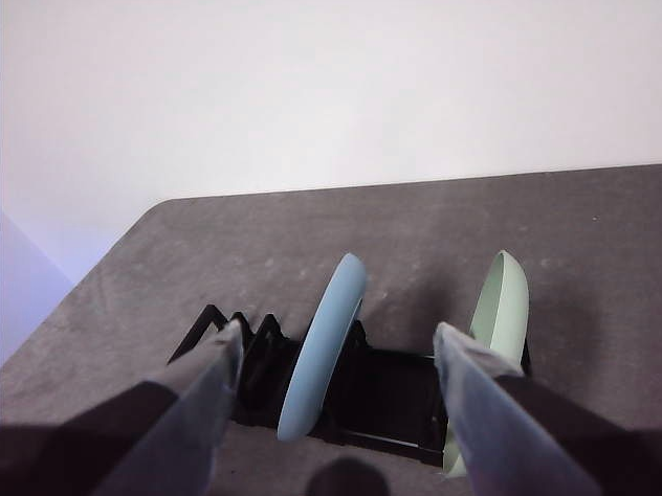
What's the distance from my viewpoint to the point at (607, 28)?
Around 22.0 inches.

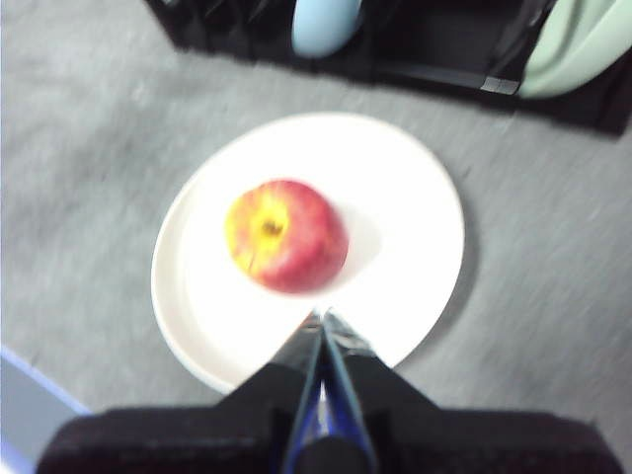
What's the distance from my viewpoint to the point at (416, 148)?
Around 11.5 inches.

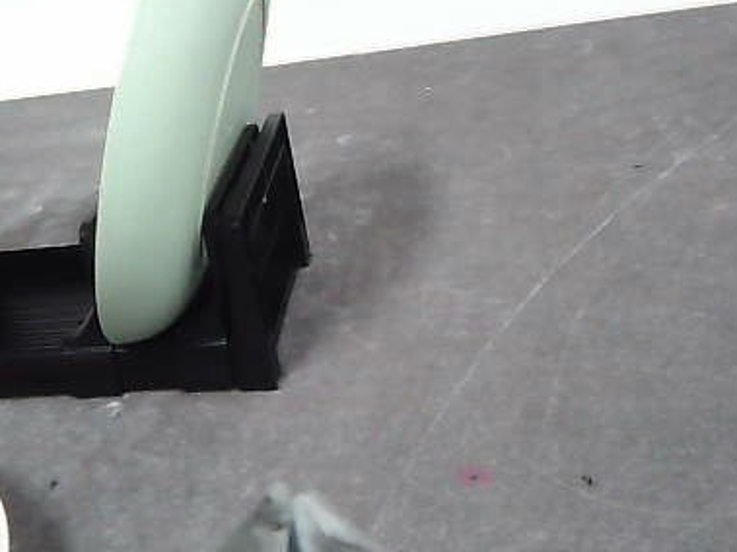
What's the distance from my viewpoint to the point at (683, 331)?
Around 14.1 inches.

